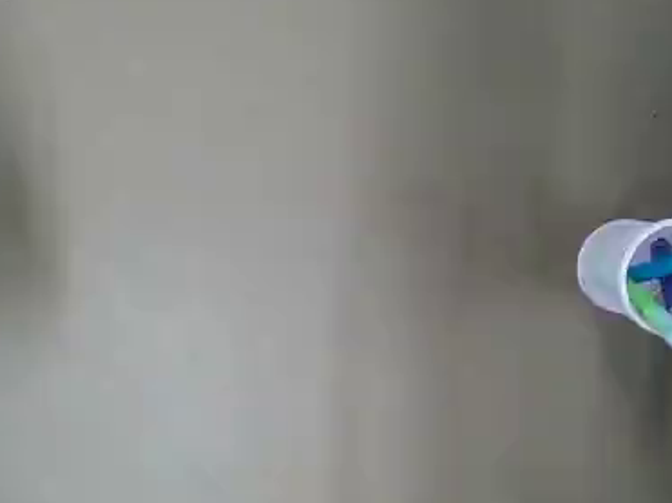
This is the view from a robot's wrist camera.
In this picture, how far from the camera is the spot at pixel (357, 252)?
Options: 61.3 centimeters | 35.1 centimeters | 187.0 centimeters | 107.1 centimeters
61.3 centimeters
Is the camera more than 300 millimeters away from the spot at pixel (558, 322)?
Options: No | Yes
Yes
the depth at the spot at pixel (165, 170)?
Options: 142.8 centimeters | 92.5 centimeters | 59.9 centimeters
59.9 centimeters
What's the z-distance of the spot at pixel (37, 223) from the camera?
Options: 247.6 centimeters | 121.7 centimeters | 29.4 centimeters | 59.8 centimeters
59.8 centimeters
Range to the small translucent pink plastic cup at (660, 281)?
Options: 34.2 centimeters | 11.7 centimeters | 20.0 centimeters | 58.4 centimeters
58.4 centimeters
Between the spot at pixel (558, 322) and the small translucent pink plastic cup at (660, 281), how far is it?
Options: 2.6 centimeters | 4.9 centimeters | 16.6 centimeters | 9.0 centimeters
9.0 centimeters
